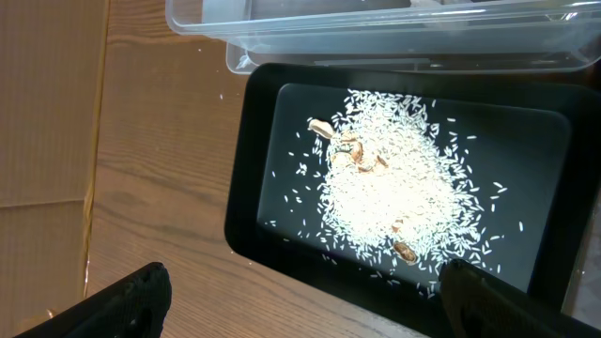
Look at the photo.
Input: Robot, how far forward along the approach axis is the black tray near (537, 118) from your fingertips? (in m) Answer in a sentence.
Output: Counting only the direction the gripper points, the black tray is ahead of the jaw tips by 0.142m.
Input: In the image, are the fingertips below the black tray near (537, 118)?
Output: Yes.
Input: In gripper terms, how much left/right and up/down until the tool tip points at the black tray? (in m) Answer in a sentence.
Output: For a straight-on approach to the black tray, shift the end effector 0.170m to the right and 0.009m up.
